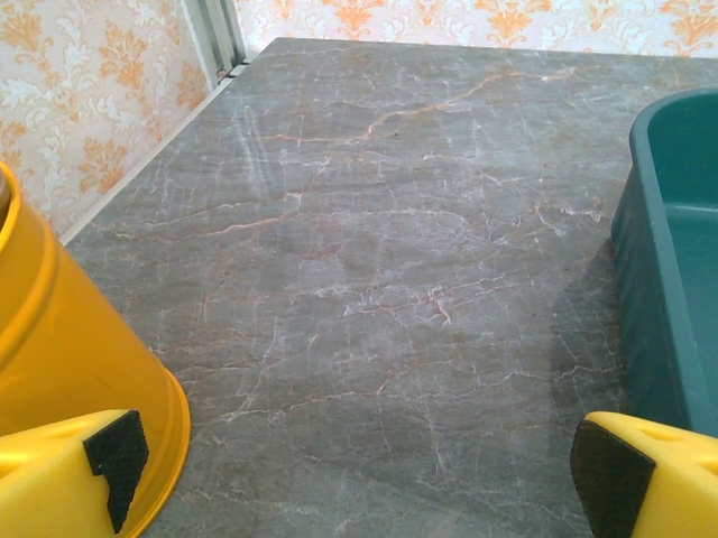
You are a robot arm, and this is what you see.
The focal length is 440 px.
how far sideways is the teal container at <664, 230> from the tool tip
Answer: Just about 10.1 centimeters right.
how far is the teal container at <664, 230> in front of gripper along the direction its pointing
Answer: I'd say 6.9 centimeters.
